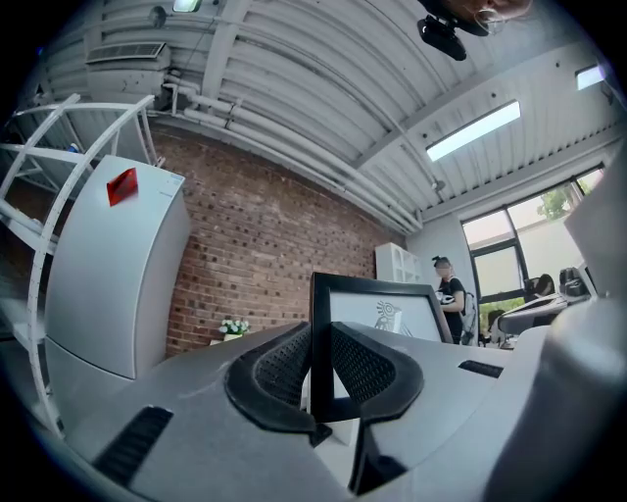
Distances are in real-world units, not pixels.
Give me the direct distance from the spot at pixel 340,242 to the spot at pixel 294,327.

roughly 169cm

Please tell me the depth of the brick wall at 264,245 as seen from the camera.

About 124cm from the camera.

What's the range from the camera to the person at 452,293?

Roughly 109cm from the viewpoint.

Estimate, in the real 3D scene, the distance from the spot at pixel 312,306 to the brick wall at 264,245.

~122cm

For the spot at pixel 312,306 and the spot at pixel 381,181, whose distance to the camera is larger?

That's the spot at pixel 381,181.

